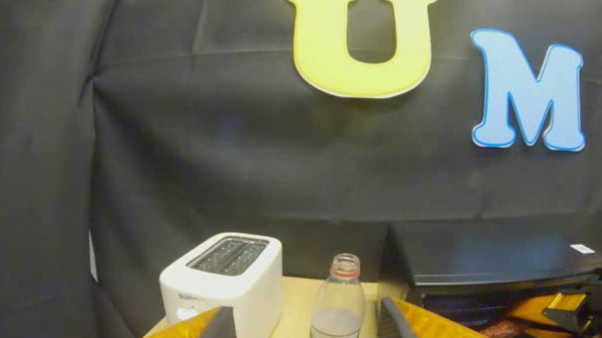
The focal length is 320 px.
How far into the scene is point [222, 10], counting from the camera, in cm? Roughly 66.5 centimetres.
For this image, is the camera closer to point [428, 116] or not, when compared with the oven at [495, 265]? nope
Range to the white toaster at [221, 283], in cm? 36.1 centimetres or so.
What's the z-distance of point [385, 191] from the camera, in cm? It's 66.5 centimetres away.
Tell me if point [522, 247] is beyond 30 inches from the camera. nope
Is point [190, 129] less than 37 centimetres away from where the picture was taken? nope
